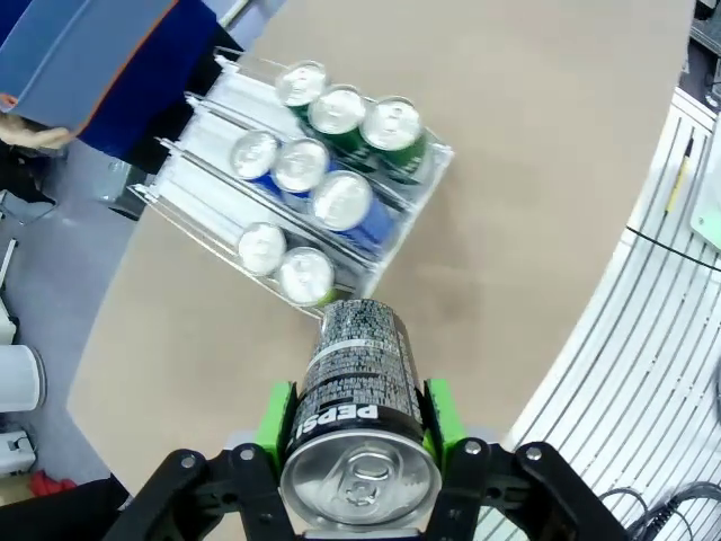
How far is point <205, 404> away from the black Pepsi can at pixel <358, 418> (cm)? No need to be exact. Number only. 47
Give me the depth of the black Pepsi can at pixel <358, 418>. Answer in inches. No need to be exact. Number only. 4
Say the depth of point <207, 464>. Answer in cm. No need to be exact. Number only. 10
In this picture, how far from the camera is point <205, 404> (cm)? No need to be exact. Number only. 50
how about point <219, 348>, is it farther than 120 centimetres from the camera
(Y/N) N
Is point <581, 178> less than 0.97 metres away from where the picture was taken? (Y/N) Y
